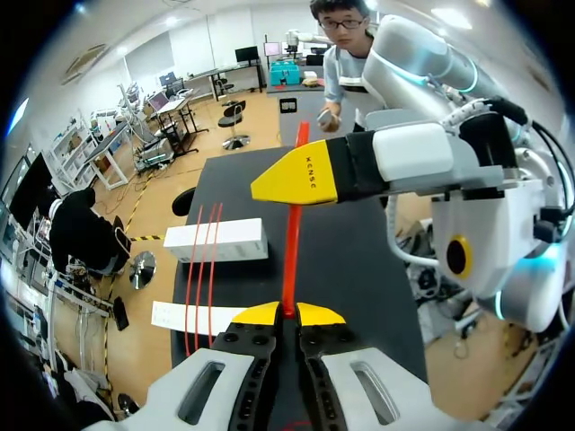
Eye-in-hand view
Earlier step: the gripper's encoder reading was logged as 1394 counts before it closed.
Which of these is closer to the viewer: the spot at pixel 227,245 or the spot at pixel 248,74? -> the spot at pixel 227,245
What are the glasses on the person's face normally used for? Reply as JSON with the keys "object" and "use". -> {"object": "glasses", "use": "helping the wearer see clearly"}
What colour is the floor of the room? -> Light brown or tan
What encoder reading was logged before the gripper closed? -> The logged encoder reading was 1394 counts.
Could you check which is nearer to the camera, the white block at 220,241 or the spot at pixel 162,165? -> the white block at 220,241
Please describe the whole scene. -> A wide-angle view shows robot grippers working over a dark table, with thin strands and a pale box lying on it. A person stands at the far end of the table, and another person in dark clothing is off to the left. Around them is a bright lab-like room with desks, stools, monitors and other equipment.
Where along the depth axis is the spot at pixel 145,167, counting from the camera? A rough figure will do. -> 7 ft
